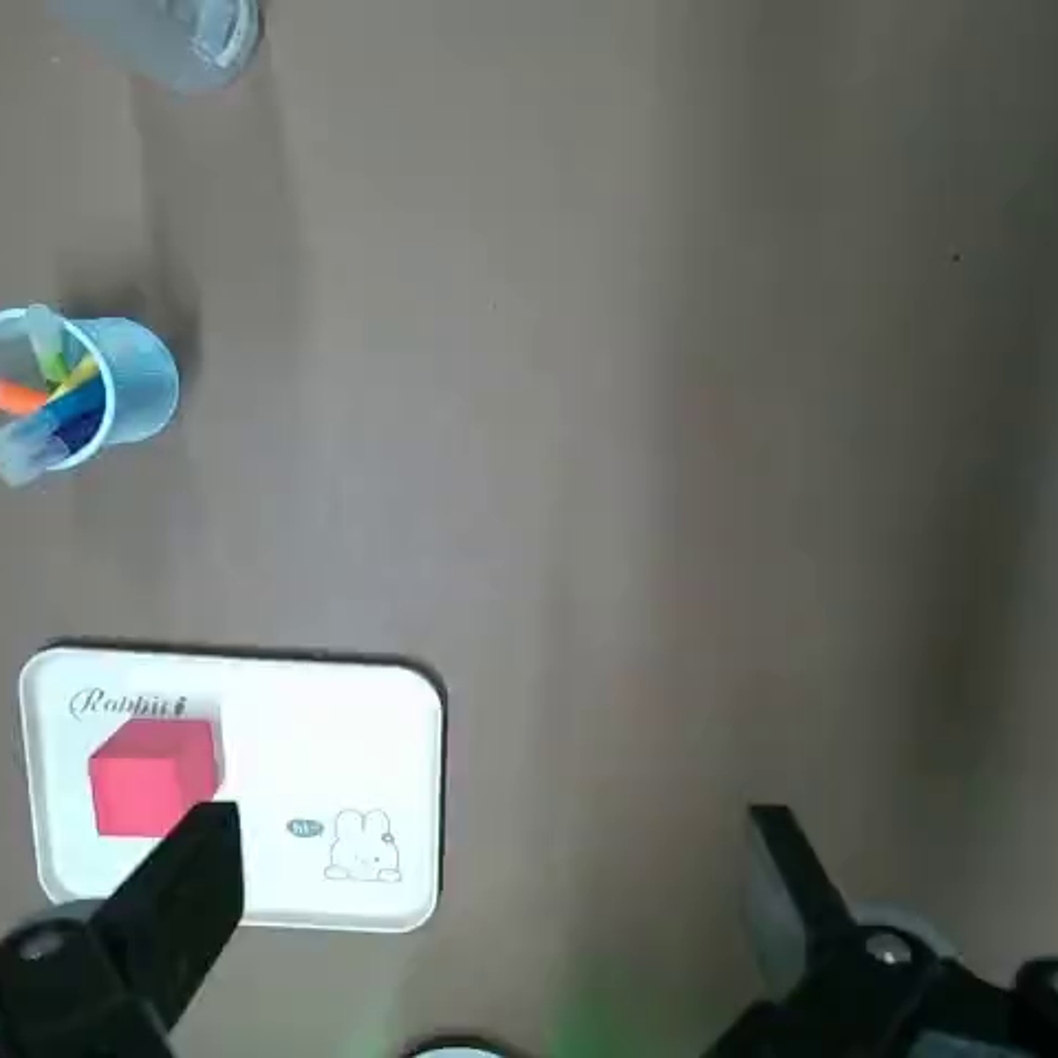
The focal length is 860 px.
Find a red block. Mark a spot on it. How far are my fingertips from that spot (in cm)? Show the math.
Where the fingertips would meet: at (498, 818), depth ≈ 15.6 cm
Red block: at (155, 781), depth ≈ 57.3 cm
Forward = object depth - fingertip depth = 57.3 - 15.6 = 41.7 cm
Right of the fingertips ≈ -25.3 cm
Down from the fingertips ≈ 11.1 cm
Distance = √(forward² + right² + down²) = √(41.7² + (-25.3)² + 11.1²) = 50.0 cm
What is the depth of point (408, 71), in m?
0.526
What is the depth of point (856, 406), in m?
0.573
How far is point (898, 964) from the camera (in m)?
0.092
